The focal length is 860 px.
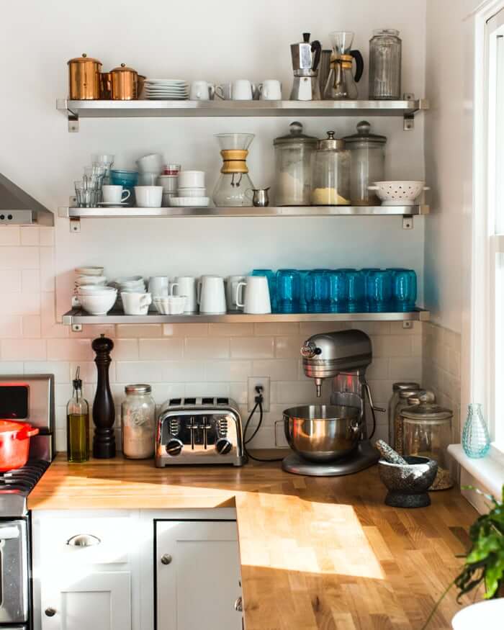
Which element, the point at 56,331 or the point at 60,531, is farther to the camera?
the point at 56,331

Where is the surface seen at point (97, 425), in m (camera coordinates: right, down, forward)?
(-0.59, 0.42, 3.31)

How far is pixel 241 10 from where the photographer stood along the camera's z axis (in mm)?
3287

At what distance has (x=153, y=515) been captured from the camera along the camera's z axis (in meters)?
2.87

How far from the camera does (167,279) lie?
127 inches

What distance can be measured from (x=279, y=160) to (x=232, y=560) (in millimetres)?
1437

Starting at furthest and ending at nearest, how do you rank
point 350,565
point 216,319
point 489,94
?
point 216,319 > point 489,94 > point 350,565

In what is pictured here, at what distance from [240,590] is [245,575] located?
0.75m

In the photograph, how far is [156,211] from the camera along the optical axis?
3029 mm

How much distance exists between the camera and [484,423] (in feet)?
8.62

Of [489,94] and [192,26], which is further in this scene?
[192,26]

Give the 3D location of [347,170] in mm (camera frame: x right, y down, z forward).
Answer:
(351, -532, 3172)

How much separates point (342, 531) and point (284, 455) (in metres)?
0.88

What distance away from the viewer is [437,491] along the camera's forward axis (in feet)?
9.34

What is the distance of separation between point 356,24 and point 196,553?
204cm

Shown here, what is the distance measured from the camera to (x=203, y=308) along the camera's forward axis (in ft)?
10.4

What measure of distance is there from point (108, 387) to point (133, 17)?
141 centimetres

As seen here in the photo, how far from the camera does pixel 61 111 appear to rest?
10.7 feet

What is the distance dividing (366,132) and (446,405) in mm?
1037

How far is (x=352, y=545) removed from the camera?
237 centimetres

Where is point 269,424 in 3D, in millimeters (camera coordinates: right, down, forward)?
(70, 437, 3445)

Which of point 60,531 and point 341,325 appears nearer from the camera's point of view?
point 60,531

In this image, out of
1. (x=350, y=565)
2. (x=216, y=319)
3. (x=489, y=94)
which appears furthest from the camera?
(x=216, y=319)
